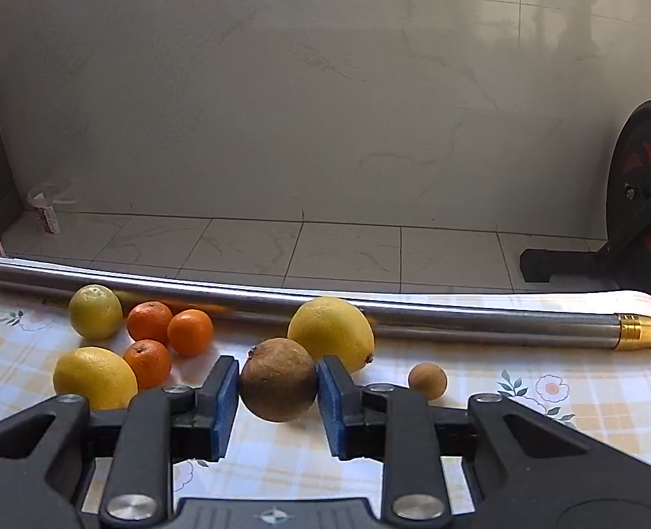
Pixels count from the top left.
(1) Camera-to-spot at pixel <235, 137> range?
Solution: ~1281 mm
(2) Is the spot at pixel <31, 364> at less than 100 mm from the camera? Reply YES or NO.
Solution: NO
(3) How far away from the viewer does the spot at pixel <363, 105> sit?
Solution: ~1196 mm
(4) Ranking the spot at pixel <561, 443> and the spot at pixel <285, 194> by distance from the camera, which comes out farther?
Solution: the spot at pixel <285, 194>
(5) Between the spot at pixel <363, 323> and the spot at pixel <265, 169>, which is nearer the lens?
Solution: the spot at pixel <363, 323>
